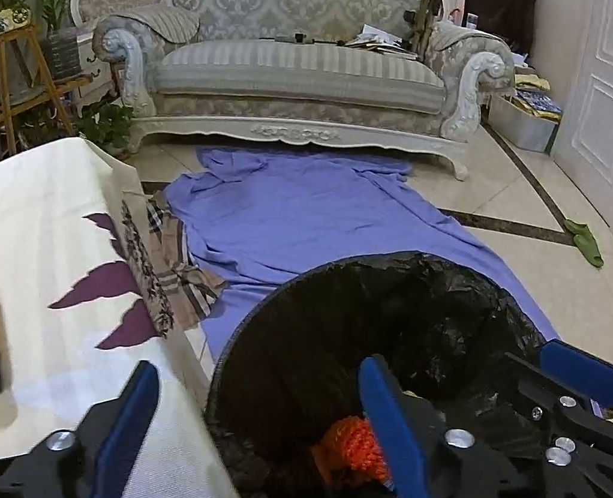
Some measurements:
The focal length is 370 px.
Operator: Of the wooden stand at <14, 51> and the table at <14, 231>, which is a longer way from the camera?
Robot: wooden stand
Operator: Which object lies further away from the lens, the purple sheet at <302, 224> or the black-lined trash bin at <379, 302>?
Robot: purple sheet
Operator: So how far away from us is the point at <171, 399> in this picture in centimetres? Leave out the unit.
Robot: 13.1
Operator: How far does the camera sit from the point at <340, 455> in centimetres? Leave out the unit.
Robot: 28.4
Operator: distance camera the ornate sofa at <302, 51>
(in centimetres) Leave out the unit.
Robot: 138.3
